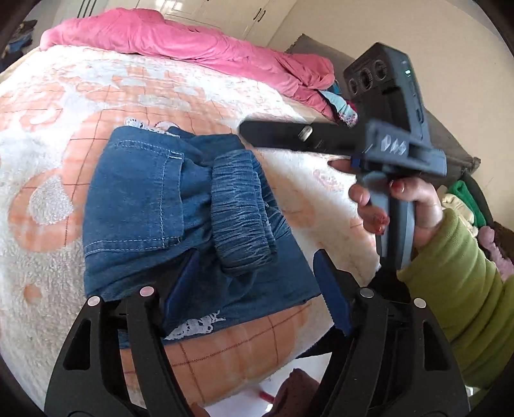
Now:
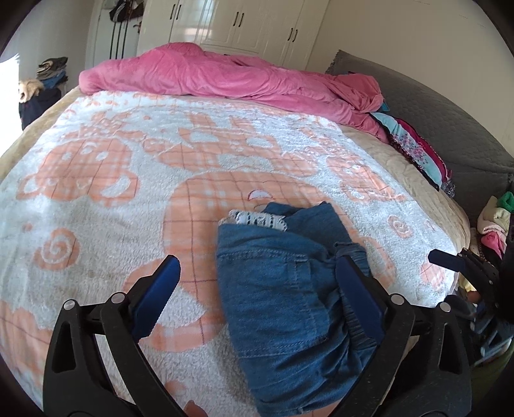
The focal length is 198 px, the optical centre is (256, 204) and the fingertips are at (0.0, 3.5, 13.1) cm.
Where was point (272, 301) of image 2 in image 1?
[124, 190]
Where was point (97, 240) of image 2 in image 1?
[15, 157]
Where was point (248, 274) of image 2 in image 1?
[112, 163]
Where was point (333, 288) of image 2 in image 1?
[205, 187]
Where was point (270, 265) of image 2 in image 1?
[139, 156]
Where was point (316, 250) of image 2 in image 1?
[196, 153]
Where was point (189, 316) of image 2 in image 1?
[59, 214]
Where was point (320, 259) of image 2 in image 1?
[200, 163]
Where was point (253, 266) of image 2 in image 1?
[120, 155]
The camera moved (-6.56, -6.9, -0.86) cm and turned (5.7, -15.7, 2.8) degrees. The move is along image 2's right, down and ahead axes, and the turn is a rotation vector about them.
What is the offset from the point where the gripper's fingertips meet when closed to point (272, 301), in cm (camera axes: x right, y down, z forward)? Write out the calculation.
In image 1: (124, 190)
Lens distortion: too large to triangulate
Estimated depth ≈ 13.8 cm
Right of the camera ≈ 1.2 cm
Down from the camera ≈ 7.5 cm
From the fingertips = (right, down, depth) - fingertips = (1.2, 7.5, 13.8) - (0.0, 3.5, 13.1) = (1.2, 4.0, 0.7) cm
Between the fingers? no
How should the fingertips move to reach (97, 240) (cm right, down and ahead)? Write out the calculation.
In image 1: (15, 157)
Lens distortion: too large to triangulate
Estimated depth ≈ 16.2 cm
Right of the camera ≈ -17.5 cm
Down from the camera ≈ 4.0 cm
From the fingertips = (right, down, depth) - fingertips = (-17.5, 4.0, 16.2) - (0.0, 3.5, 13.1) = (-17.5, 0.5, 3.1) cm
Between the fingers? no
